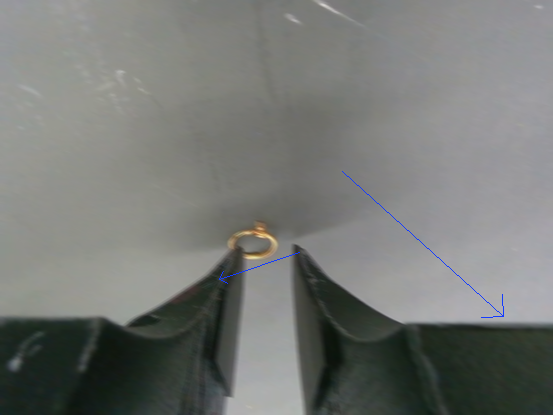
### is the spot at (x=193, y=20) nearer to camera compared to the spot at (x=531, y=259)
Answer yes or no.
yes

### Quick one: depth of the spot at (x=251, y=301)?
18.4 cm

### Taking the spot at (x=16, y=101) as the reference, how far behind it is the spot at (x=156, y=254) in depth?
4.8 cm

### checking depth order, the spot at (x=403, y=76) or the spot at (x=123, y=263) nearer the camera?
the spot at (x=403, y=76)

